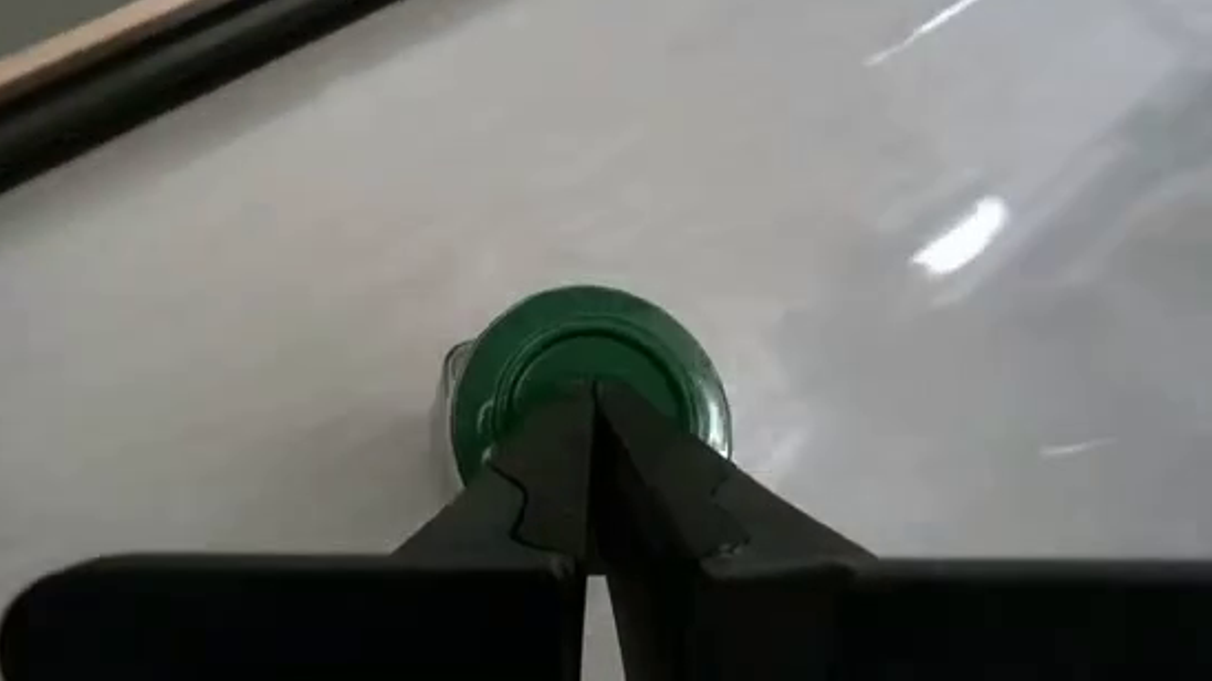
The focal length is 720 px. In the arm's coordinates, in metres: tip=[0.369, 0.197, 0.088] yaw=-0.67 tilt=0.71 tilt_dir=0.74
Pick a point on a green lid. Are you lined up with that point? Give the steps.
Green lid: at (584, 334)
Spot straight below the gripper: (516, 477)
Gap right in the picture ≈ -0.002 m
Gap up in the picture ≈ 0.011 m
Picture right, in the arm's axes = (cos(yaw), sin(yaw)) = (cos(-0.67), sin(-0.67)) = (0.784, -0.621)
Picture up, in the arm's axes = (-sin(yaw), cos(yaw)) = (0.621, 0.784)
Move = gap right × picture right + gap up × picture up = -0.002 × (0.784, -0.621) + 0.011 × (0.621, 0.784) = (0.005, 0.010) m
Goal = tip + move = (0.369, 0.197) + (0.005, 0.010) = (0.374, 0.207) m
Distance to move = √(0.005² + 0.010²) = 0.011 m
Lined up (within 0.02 m)? 0.011 < 0.02, so yes
